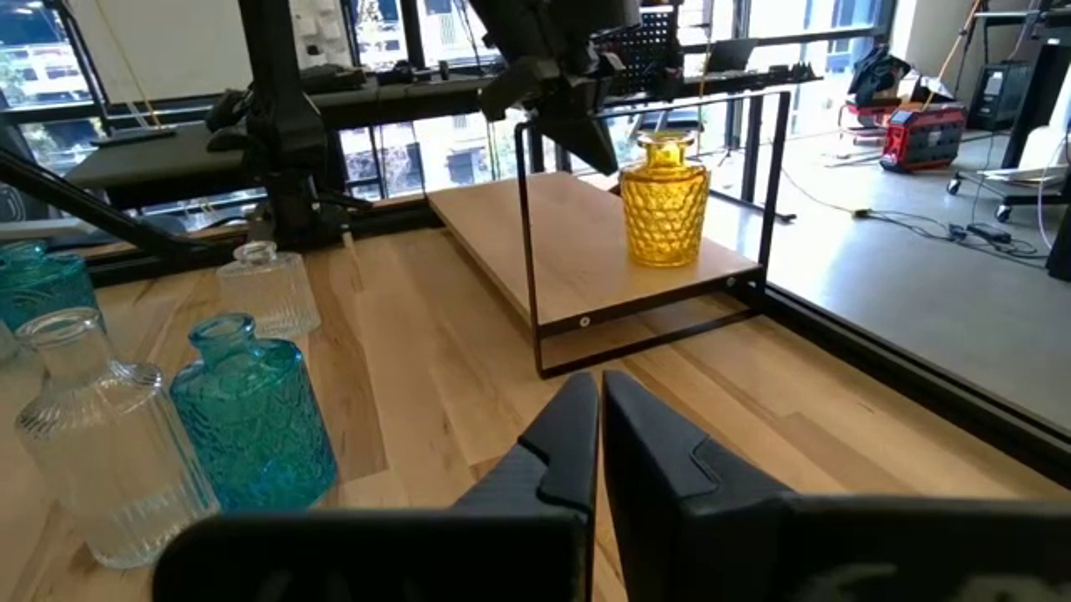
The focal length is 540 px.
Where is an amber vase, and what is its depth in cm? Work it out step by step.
Pixel: (666, 199)
Opposite edges: (664, 132), (664, 266)
Span in pixels = 266 − 132 = 134 px
Real span ≈ 10.8 cm
Distance = focal length × real span ÷ span in pixels = 540 × 10.8 ÷ 134 = 43.5 cm
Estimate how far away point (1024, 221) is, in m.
2.841
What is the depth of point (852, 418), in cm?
33.6
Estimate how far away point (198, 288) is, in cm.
59.8
